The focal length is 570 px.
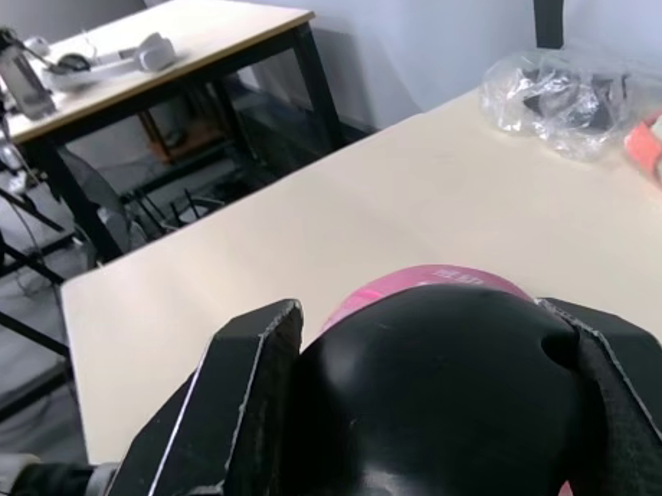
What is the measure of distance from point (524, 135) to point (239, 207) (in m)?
0.420

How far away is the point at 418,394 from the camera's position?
7.0cm

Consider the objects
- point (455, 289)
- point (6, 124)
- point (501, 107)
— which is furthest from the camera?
point (6, 124)

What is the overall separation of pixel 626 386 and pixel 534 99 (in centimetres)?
75.6

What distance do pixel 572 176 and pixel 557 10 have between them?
0.479m

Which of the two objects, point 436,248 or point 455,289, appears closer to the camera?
point 455,289

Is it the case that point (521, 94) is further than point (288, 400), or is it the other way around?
point (521, 94)

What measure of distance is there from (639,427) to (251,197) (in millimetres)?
827

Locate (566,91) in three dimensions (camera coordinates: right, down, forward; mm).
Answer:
(295, -197, 701)

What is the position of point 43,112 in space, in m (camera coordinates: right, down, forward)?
(-0.694, -0.326, 1.419)

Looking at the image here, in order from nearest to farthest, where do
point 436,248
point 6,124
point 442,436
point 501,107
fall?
point 442,436 < point 436,248 < point 501,107 < point 6,124

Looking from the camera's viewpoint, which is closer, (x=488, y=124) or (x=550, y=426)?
(x=550, y=426)

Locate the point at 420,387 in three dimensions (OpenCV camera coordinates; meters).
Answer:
(0.011, 0.018, 0.071)

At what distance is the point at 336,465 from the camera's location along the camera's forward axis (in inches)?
2.78

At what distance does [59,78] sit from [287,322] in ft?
5.364

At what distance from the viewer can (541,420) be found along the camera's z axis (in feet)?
0.220

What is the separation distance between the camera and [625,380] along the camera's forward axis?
66mm

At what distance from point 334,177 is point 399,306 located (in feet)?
2.517

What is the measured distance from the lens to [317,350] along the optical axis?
8.5 centimetres

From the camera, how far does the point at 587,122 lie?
0.677 meters

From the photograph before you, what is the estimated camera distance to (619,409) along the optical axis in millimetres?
66

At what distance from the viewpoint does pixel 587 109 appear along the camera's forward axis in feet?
2.210

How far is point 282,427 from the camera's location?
0.254 feet
